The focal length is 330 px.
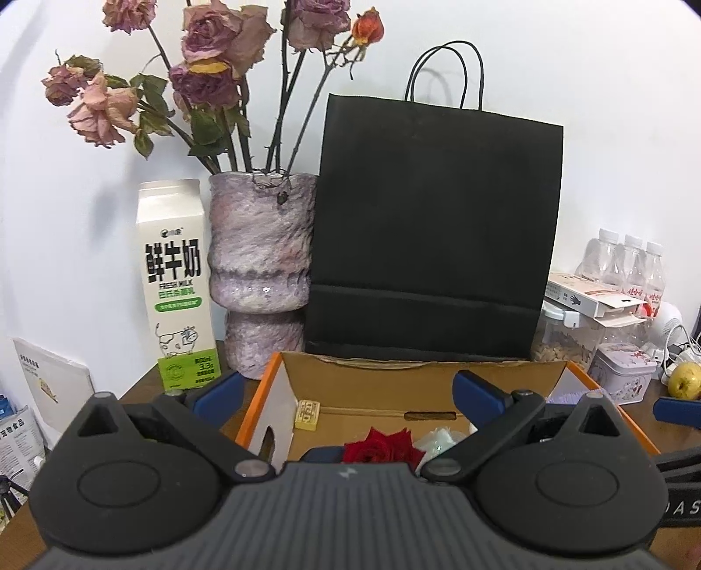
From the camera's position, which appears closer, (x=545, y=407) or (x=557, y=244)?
(x=545, y=407)

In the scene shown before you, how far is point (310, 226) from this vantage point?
33.9cm

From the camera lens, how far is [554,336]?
333 millimetres

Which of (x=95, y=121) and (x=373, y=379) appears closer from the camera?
(x=95, y=121)

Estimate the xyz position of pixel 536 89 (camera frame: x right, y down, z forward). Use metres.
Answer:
(0.266, -0.288, 0.340)

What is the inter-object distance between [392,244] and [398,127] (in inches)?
4.69

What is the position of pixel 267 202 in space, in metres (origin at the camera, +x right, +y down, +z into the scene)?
(-0.080, -0.089, 0.306)

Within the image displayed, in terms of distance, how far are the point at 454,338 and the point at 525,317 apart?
85 millimetres

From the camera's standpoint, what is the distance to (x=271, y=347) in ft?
1.205

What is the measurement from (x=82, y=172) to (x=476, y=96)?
677 mm

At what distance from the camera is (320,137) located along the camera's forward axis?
39.3cm

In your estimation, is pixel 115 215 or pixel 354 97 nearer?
pixel 354 97

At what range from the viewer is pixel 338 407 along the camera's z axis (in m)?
0.330

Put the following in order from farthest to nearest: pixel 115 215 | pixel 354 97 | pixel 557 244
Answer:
pixel 115 215 > pixel 557 244 > pixel 354 97

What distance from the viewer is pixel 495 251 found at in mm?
308

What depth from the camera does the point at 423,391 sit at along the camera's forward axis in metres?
0.322

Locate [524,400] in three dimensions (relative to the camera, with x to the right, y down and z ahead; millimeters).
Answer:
(55, 34, 88)

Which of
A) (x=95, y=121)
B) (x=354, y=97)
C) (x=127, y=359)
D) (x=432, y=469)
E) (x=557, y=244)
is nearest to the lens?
(x=432, y=469)

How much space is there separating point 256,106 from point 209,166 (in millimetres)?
146

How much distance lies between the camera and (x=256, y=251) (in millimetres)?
317

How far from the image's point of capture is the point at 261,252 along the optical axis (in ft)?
1.043

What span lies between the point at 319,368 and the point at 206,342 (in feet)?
0.434

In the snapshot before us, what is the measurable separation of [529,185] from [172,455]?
1.133 feet
